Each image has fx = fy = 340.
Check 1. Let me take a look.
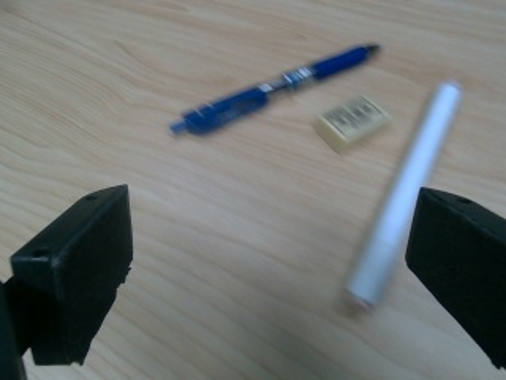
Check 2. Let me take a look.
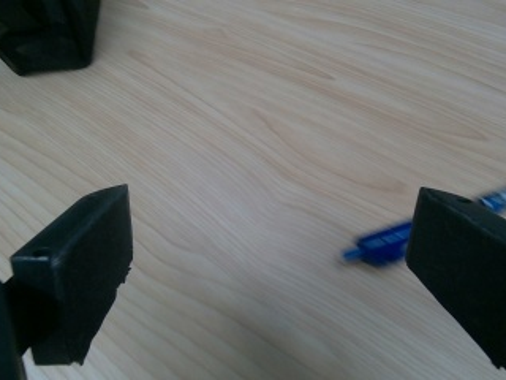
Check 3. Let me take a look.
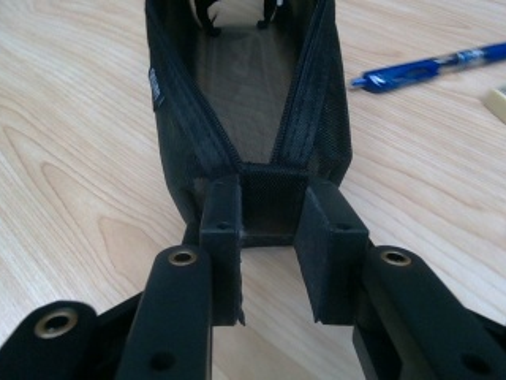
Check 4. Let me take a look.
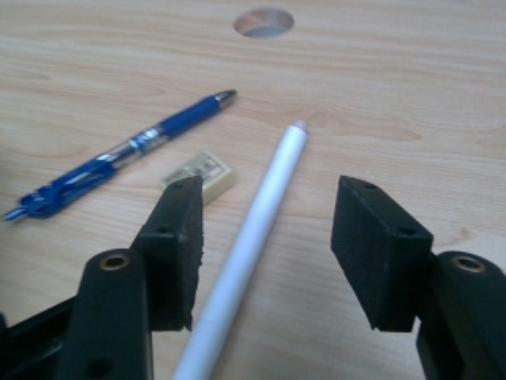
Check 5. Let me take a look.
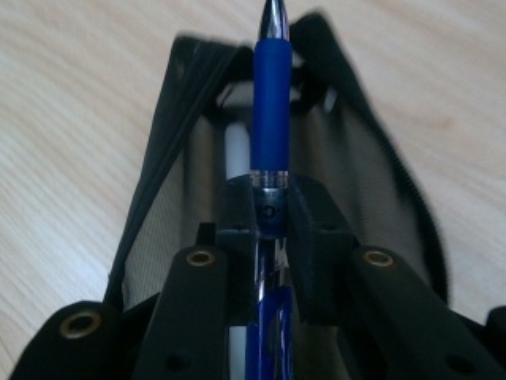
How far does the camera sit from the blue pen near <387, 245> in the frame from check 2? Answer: ~16 cm.
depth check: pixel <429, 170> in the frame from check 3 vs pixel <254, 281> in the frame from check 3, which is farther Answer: Pixel <429, 170> in the frame from check 3.
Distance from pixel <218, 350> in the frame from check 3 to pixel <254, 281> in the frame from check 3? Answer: ~3 cm.
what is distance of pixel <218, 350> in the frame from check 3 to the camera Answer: ~14 cm.
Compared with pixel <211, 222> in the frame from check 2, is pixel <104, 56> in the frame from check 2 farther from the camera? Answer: Yes.
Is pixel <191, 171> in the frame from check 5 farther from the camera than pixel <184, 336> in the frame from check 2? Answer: Yes.
